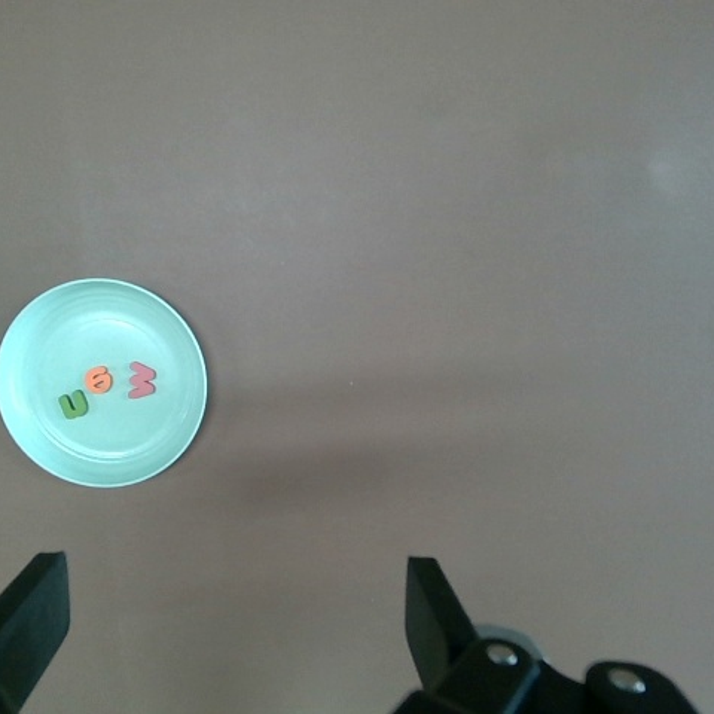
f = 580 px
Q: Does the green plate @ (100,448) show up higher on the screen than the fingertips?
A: Yes.
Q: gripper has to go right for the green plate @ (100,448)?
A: No.
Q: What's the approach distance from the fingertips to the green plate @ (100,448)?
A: The axial distance from the jaws to the green plate @ (100,448) is 0.396 m.
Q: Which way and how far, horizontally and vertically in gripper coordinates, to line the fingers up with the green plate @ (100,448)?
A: Aligning the claw with the green plate @ (100,448) in the gripper's own frame takes 0.162 m left and 0.074 m down.
